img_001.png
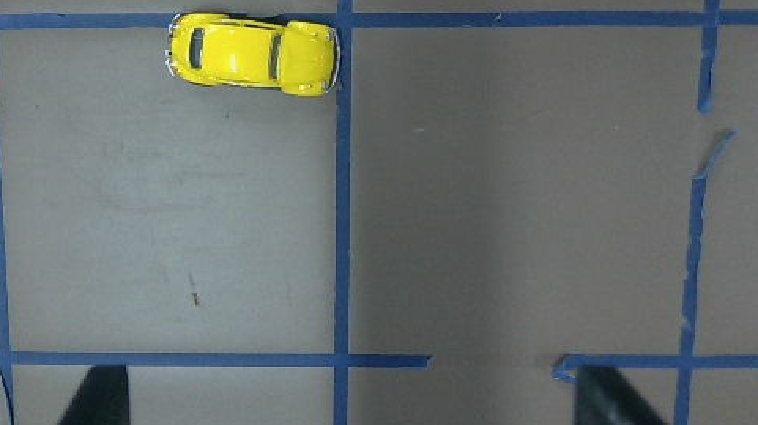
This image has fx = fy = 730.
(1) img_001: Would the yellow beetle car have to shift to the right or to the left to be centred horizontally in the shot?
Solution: right
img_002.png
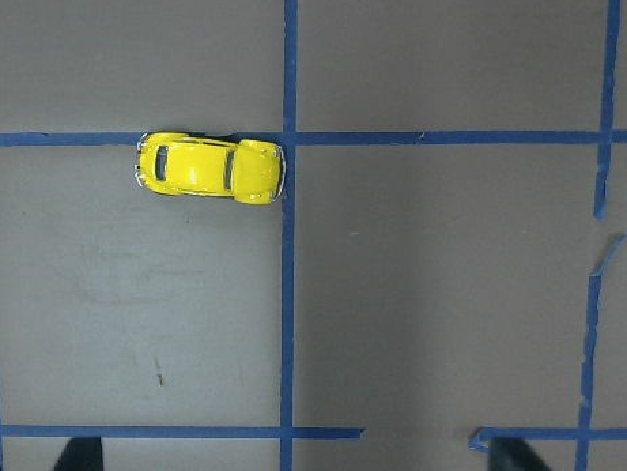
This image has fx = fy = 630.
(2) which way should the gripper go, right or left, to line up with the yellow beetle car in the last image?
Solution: left
